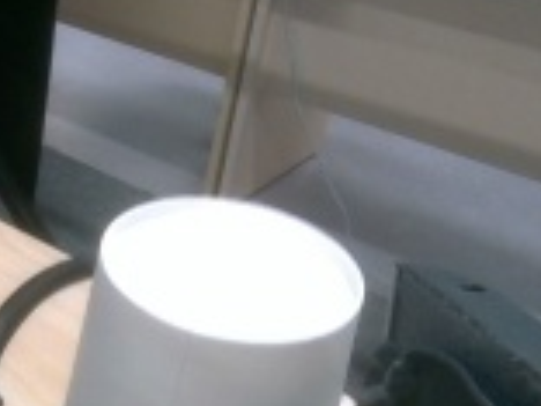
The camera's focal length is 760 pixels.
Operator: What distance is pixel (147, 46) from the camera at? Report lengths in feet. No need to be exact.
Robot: 6 feet
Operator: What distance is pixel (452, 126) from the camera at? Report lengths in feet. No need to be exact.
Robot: 5 feet
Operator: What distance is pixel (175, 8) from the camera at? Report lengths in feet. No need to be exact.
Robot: 6 feet
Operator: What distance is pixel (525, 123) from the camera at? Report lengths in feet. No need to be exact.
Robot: 5 feet
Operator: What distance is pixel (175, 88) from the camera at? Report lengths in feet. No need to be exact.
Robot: 8 feet
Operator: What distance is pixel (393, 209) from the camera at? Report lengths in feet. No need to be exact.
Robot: 7 feet
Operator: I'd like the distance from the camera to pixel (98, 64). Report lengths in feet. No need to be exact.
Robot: 8 feet
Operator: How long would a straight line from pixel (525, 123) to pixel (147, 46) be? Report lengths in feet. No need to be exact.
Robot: 3 feet
